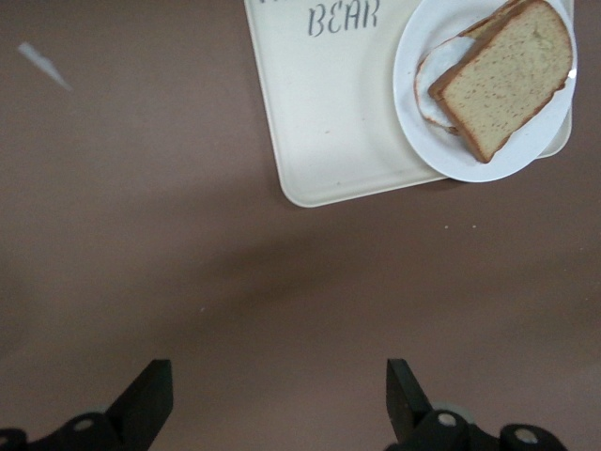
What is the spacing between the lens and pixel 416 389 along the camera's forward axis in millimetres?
123

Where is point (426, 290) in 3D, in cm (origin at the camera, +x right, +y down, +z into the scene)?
(16.2, 8.0, 47.7)

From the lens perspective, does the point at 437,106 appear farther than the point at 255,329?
No

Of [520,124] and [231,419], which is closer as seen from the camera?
[520,124]

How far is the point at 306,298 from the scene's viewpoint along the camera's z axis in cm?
45.0

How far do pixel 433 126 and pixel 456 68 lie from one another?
69 millimetres

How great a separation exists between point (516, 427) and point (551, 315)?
1.726ft

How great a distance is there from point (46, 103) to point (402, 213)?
1.315ft

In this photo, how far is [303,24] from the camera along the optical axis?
38.4 cm

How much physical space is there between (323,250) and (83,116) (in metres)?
0.293

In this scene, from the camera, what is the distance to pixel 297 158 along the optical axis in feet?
1.347

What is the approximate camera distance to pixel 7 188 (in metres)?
0.364

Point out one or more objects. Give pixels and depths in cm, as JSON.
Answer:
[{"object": "egg slice", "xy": [433, 71], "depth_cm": 40.4}]

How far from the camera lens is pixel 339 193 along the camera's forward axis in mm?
428

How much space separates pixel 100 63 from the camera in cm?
35.5

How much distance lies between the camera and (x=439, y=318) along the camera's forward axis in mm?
489

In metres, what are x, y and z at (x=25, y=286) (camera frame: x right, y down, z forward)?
(-0.298, 0.061, 0.387)
